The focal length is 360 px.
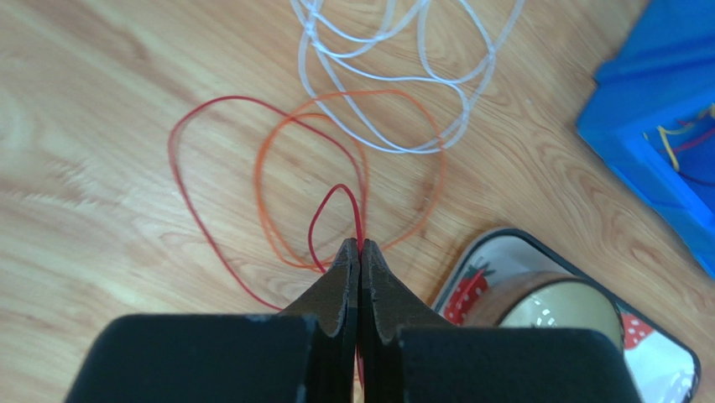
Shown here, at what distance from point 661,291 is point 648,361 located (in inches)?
3.01

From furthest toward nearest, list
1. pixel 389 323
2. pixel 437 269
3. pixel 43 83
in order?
pixel 437 269, pixel 43 83, pixel 389 323

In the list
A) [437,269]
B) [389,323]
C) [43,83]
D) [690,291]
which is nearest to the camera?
[389,323]

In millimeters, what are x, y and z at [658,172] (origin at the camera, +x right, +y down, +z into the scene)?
(229, -25, 278)

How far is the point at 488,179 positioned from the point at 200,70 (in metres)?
0.226

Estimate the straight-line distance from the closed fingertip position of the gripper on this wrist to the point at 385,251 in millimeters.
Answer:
133

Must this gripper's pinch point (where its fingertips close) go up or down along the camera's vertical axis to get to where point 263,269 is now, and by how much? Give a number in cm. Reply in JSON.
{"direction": "down", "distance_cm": 2.8}

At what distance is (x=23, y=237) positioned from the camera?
0.689 ft

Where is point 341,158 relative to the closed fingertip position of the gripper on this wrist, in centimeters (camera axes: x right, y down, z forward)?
(-1.4, -5.1, 10.9)

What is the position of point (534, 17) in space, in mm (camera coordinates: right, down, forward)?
(137, -150, 287)

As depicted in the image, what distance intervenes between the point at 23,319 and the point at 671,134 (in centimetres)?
53.2

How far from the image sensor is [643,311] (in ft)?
1.243

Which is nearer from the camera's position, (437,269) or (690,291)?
(437,269)

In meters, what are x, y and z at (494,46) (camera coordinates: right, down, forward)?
(0.102, -0.123, 0.280)

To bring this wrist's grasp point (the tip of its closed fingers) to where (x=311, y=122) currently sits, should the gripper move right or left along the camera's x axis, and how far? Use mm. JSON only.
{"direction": "left", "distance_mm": 34}

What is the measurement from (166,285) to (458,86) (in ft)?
0.826

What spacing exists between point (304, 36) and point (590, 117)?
0.763 ft

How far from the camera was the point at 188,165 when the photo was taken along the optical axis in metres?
0.230

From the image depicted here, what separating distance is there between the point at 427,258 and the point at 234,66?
0.197 metres

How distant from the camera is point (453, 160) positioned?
0.285 m

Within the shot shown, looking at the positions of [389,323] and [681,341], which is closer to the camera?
[389,323]

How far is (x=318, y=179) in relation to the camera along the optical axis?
0.840 feet

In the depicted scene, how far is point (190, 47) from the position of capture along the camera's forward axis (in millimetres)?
220

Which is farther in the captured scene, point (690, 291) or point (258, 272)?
point (690, 291)

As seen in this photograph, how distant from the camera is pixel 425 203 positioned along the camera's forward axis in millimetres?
284

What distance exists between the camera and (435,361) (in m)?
0.031

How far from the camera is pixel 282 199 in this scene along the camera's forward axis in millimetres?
251
